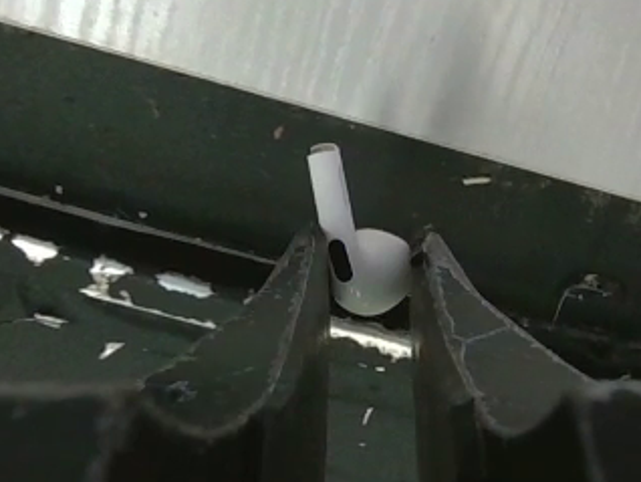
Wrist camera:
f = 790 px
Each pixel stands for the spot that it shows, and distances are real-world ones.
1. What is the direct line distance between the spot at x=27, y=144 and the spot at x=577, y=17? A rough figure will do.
13 centimetres.
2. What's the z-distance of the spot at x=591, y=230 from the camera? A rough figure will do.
18 centimetres.
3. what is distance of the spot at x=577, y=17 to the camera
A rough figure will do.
15 centimetres.
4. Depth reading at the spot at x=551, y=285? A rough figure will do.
19 centimetres.
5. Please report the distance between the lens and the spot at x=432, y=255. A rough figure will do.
13 centimetres.
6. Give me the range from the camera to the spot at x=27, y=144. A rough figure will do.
19 centimetres.
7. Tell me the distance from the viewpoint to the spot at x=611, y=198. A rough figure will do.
18 centimetres.
